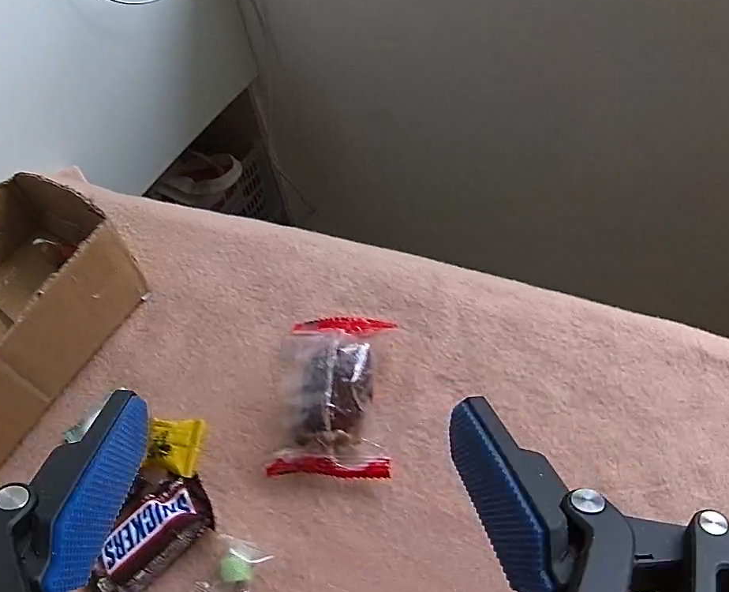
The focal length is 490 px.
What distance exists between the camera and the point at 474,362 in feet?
0.770

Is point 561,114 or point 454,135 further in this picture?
point 454,135

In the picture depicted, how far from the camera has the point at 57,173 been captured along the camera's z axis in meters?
0.422

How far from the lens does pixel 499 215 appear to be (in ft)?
2.510

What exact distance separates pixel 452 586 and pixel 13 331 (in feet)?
0.782

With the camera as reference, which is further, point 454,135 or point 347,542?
point 454,135

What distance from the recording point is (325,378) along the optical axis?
20.9cm

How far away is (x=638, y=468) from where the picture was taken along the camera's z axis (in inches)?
7.43

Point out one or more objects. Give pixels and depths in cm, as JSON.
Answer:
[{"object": "red-edged snack bag", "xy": [332, 395], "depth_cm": 20.6}]

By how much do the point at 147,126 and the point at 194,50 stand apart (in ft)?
0.444

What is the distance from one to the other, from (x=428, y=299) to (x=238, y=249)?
124mm

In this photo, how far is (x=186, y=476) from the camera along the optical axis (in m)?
0.193

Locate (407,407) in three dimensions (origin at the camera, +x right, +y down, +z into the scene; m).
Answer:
(0.021, 0.052, 0.225)

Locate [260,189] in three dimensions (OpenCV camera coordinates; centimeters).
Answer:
(-19.0, -19.9, 87.3)

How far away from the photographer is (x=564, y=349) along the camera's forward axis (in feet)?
0.760

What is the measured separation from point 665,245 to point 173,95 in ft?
2.489

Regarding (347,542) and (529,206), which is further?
(529,206)

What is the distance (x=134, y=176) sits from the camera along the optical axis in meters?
0.554
